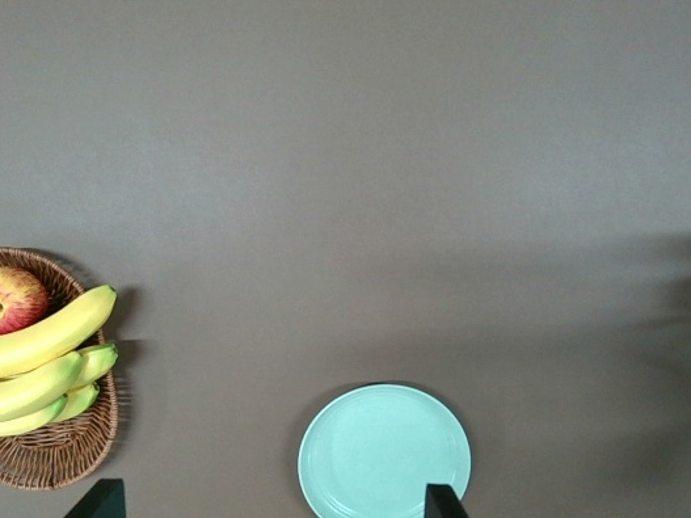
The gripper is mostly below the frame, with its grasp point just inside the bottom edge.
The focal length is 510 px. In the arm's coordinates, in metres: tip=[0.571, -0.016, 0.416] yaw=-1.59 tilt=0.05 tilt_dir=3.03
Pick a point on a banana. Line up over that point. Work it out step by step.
Banana: at (17, 353)
Where the gripper would land: (301, 324)
Gap right in the image ≈ -0.279 m
Gap up in the image ≈ -0.011 m
Image right, in the arm's axes = (cos(yaw), sin(yaw)) = (cos(-1.59), sin(-1.59)) = (-0.019, -1.000)
Image up, in the arm's axes = (-sin(yaw), cos(yaw)) = (1.000, -0.019)
Move = gap right × image right + gap up × image up = -0.279 × (-0.019, -1.000) + (-0.011) × (1.000, -0.019) = (-0.006, 0.279) m
Goal = tip + move = (0.571, -0.016) + (-0.006, 0.279) = (0.565, 0.263) m
Length of the move = √((-0.006)² + 0.279²) = 0.279 m
Lined up to begin with (within 0.02 m)? 0.279 ≥ 0.02, so no
